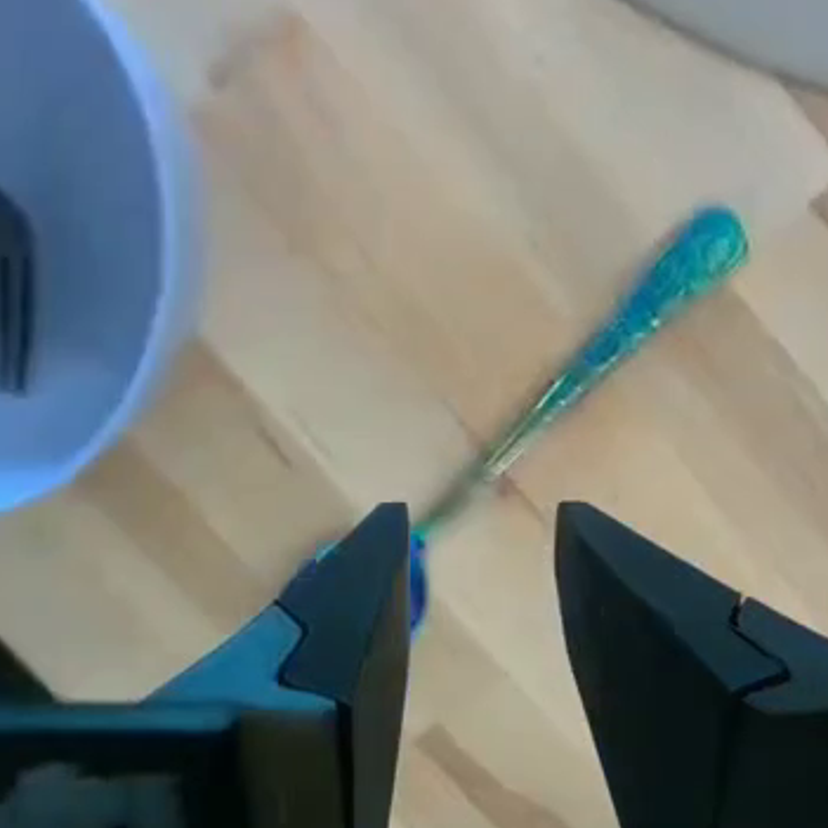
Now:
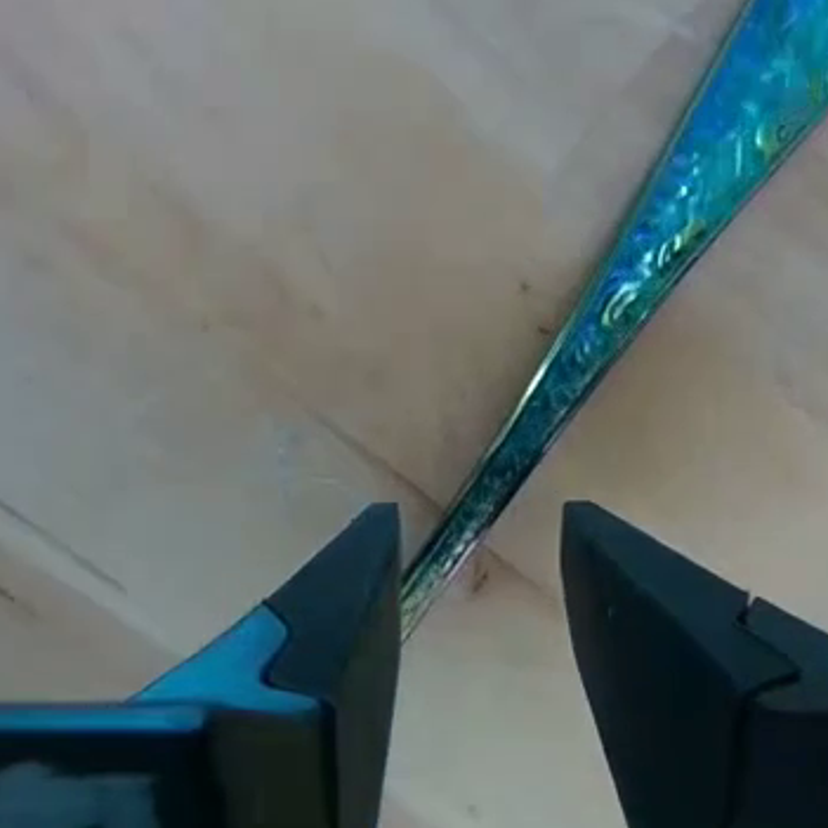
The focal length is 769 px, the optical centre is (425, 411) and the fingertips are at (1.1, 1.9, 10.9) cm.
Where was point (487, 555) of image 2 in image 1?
[508, 481]
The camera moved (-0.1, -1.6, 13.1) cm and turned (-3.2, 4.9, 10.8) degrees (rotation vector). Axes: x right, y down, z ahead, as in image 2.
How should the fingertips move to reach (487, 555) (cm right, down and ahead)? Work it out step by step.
In image 1: (508, 481)
Lens distortion: small
With the camera's turn undone = (508, 481) rotated by (3.2, -4.9, -10.8) degrees = (450, 427)
Parallax in y = 427 - 555 = -128 px
Pixels from centre = 427 - 411 = 16 px
Depth = (focal length * move down - pixels from centre * move ahead) / parallax = (769 * (-1.6) - 16 * 13.1) / (-128) = (-1230.4 - 209.6) / (-128) = -1440 / (-128) = 11.2 cm
Right of the camera = (x - centre x) * depth / focal length = (487 - 425) * 11.2 / 769 = 0.9 cm
Down from the camera = (y - centre y) * depth / focal length = (555 - 411) * 11.2 / 769 = 2.1 cm
Offset = (right, down, depth) - fingertips = (0.9, 2.1, 11.2) - (1.1, 1.9, 10.9) = (-0.2, 0.2, 0.3) cm
Between the fingers? yes
